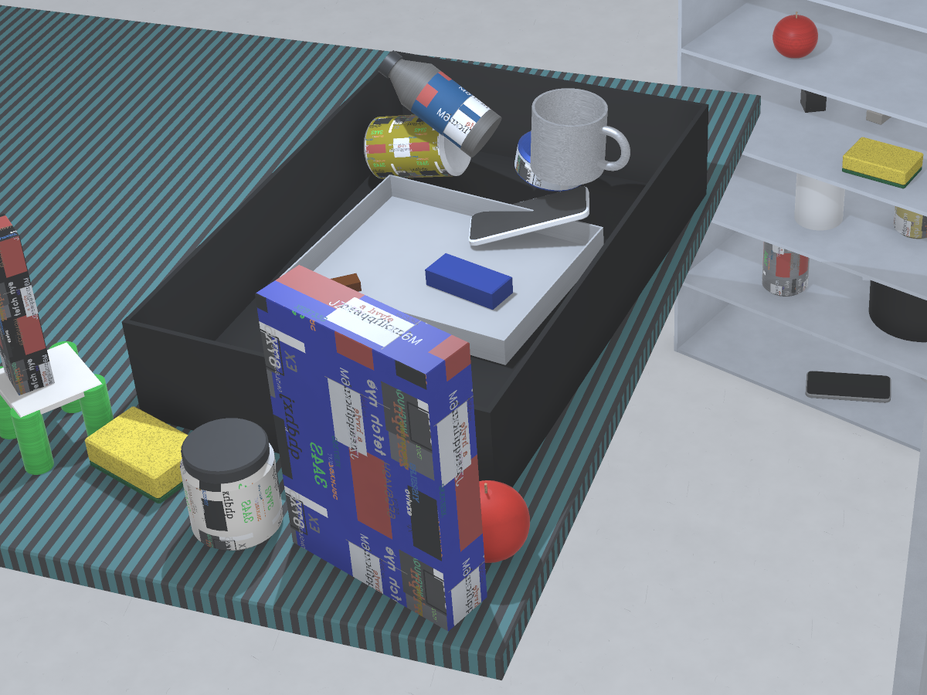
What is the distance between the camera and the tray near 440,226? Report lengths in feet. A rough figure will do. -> I'd say 7 feet.
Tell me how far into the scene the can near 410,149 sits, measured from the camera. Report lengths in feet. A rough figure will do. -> Approximately 7 feet.
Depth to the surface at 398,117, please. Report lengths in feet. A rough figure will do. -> Around 7 feet.
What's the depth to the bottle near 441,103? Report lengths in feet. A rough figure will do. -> The bottle near 441,103 sits about 7 feet away.
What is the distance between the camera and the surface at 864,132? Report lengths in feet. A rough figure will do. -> The camera is 10 feet from the surface at 864,132.
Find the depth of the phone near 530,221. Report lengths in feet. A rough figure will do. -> 7 feet, roughly.
